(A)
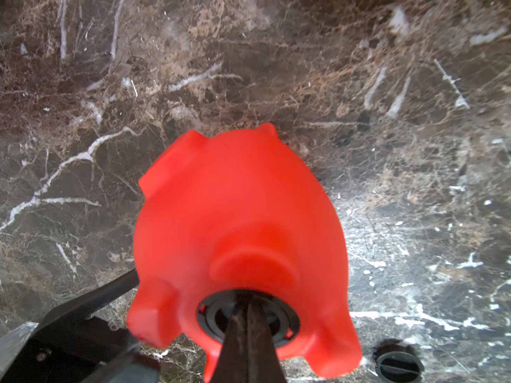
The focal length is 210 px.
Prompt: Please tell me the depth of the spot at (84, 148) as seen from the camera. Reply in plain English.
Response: The spot at (84, 148) appears at a camera distance of 20.1 centimeters.

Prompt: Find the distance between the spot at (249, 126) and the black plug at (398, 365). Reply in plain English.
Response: The 3D distance between the spot at (249, 126) and the black plug at (398, 365) comes to 22.0 centimeters.

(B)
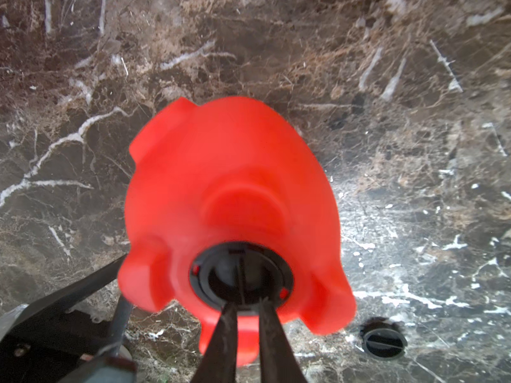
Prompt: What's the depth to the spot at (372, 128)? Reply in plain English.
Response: The range from the camera to the spot at (372, 128) is 14.9 centimeters.

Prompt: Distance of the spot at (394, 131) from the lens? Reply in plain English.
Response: Measured from the camera, the spot at (394, 131) is 14.7 centimeters away.

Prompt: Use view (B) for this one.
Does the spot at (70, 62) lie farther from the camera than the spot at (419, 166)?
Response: Yes.

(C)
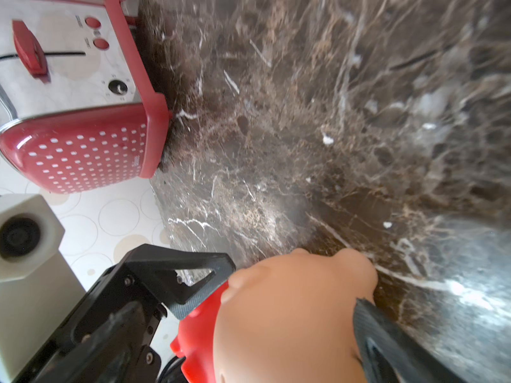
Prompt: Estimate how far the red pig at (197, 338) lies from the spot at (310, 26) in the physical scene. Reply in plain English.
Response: The red pig at (197, 338) lies at a distance from the spot at (310, 26) of about 27.0 centimeters.

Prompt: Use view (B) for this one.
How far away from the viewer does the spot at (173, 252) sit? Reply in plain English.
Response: In camera coordinates, the spot at (173, 252) has a depth of 8.4 centimeters.

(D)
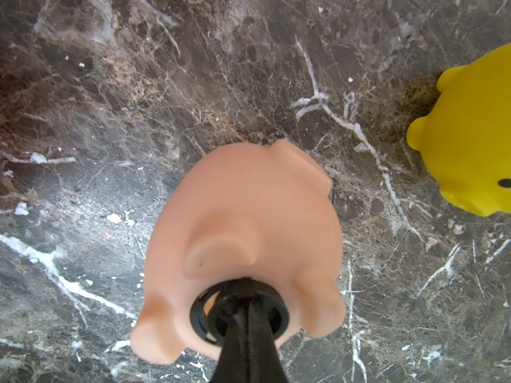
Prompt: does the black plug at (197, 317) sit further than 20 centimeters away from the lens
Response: No.

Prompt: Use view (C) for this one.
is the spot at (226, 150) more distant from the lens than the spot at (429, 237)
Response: Yes.

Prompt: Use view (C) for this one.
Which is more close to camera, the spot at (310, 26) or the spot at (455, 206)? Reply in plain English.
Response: Of the spot at (310, 26) and the spot at (455, 206), the one in front from the camera's view is the spot at (455, 206).

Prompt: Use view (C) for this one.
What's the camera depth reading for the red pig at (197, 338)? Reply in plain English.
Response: From the lens, the red pig at (197, 338) is about 22.5 centimeters away.

